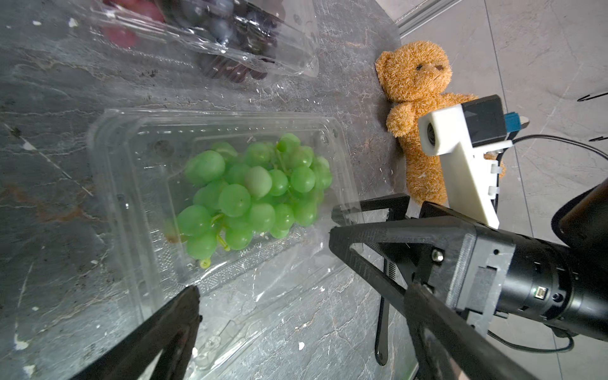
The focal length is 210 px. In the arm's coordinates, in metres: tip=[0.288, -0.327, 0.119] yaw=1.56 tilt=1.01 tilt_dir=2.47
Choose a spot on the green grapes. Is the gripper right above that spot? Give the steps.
Green grapes: pixel (254, 193)
Spot straight below the gripper: (211, 276)
Gap right in the image ≈ -0.007 m (measured in the arm's xy plane; from this camera angle, the point appears right of the landing spot)
Gap up in the image ≈ 0.051 m
Image right, in the arm's axes = (cos(yaw), sin(yaw)) = (cos(1.56), sin(1.56)) = (0.011, 1.000)
Image up, in the arm's axes = (-sin(yaw), cos(yaw)) = (-1.000, 0.011)
Move = gap right · image right + gap up · image up = -0.007 · (0.011, 1.000) + 0.051 · (-1.000, 0.011) = (-0.051, -0.006) m
Goal = tip + move = (0.288, -0.327) + (-0.051, -0.006) = (0.237, -0.333) m
Length of the move = √((-0.051)² + (-0.006)²) = 0.051 m
Lined up (within 0.02 m)? 0.051 ≥ 0.02, so no
